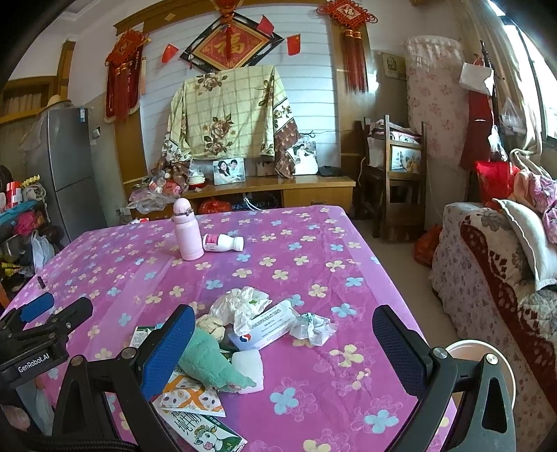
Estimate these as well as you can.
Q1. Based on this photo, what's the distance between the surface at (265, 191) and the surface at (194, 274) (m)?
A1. Around 1.160 meters.

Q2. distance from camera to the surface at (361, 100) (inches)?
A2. Around 56.0 inches.

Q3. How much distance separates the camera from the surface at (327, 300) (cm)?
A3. Around 40.0 centimeters.

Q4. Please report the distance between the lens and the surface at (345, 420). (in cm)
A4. Around 19.3 centimeters.

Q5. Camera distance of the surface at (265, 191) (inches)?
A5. Around 61.8 inches.

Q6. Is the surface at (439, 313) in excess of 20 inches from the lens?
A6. Yes.

